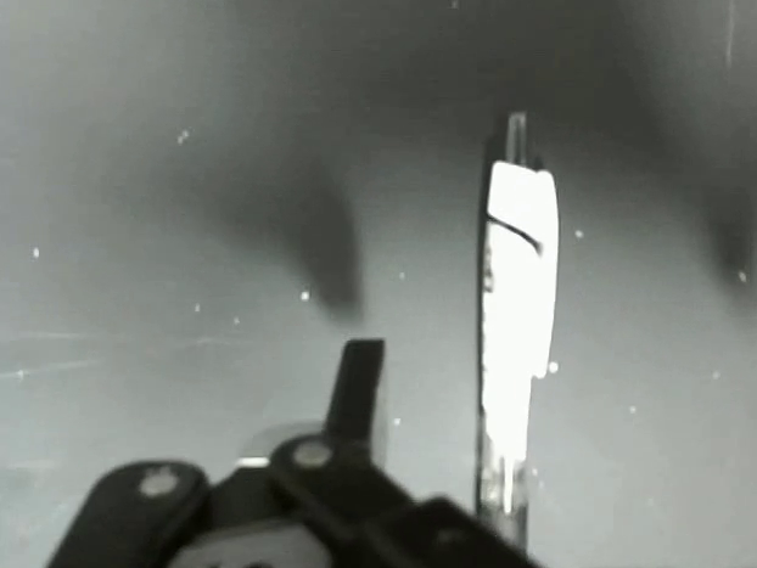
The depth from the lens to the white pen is 19.0 cm.
